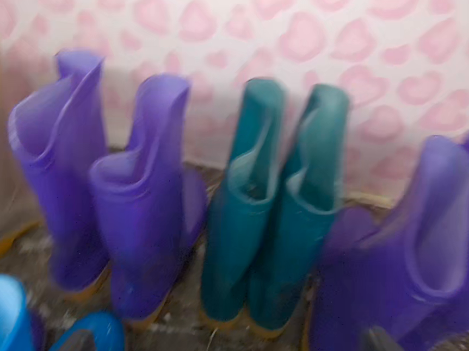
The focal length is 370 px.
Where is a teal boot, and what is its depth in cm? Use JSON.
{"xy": [242, 202], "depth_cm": 27.7}
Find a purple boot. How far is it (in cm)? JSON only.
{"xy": [390, 270], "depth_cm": 27.9}
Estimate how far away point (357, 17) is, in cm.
51.1
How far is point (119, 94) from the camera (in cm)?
66.4
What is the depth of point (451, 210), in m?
0.288
